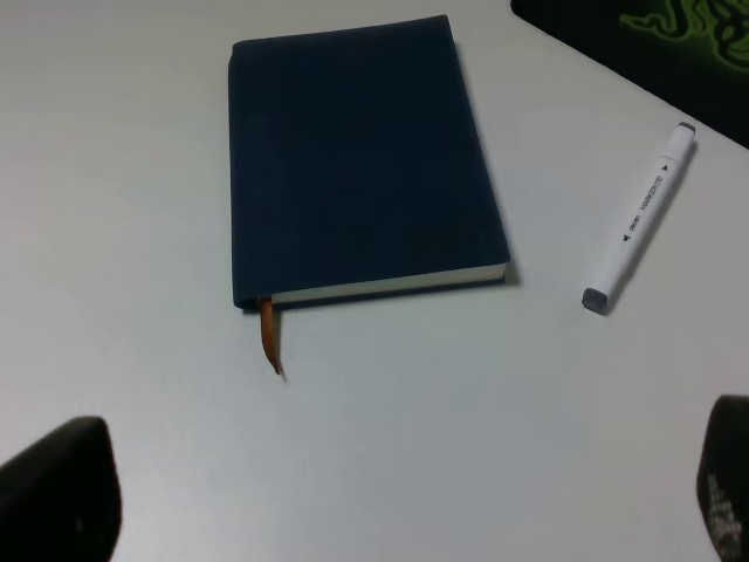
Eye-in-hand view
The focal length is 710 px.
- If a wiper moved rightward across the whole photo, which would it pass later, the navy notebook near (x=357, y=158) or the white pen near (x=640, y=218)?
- The white pen
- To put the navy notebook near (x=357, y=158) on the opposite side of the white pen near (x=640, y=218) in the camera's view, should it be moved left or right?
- Right
